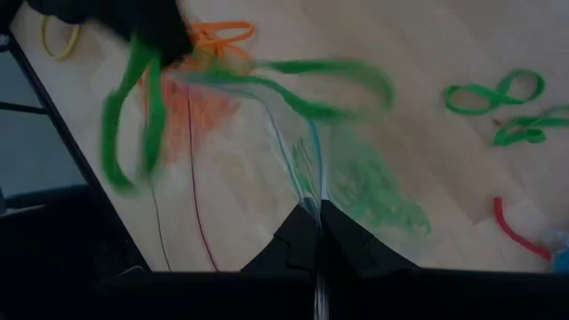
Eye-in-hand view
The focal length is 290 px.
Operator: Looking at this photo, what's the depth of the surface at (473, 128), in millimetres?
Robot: 227 mm
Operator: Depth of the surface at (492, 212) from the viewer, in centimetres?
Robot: 22.7 cm
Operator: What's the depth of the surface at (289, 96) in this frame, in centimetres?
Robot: 27.2 cm
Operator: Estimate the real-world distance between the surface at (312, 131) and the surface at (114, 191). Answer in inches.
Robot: 11.0 in
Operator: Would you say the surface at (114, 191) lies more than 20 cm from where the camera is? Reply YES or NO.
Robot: YES
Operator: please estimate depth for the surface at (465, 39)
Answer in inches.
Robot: 8.8 in
